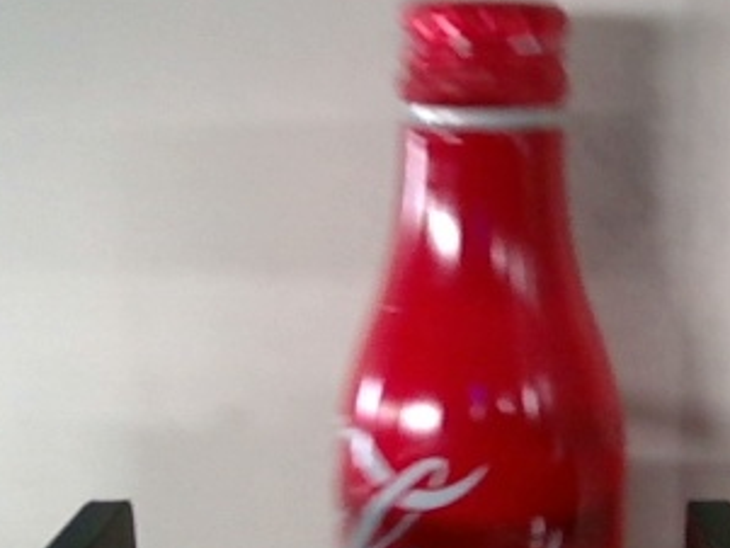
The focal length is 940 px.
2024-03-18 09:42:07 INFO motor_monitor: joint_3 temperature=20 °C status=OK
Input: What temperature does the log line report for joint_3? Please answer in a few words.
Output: 20 °C
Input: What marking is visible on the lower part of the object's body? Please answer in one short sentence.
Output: A pale, looping line of script-like lettering is partly visible.
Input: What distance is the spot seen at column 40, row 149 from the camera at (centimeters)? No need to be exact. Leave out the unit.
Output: 23
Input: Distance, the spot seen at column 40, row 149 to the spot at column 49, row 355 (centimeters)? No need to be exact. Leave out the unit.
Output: 5
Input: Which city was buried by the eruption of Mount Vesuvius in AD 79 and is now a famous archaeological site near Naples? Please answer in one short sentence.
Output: The city was Pompeii.
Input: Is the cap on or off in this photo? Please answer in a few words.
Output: The cap is on.
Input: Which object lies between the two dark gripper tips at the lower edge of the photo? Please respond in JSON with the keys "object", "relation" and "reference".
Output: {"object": "bottle", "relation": "between", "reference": "two dark gripper tips"}
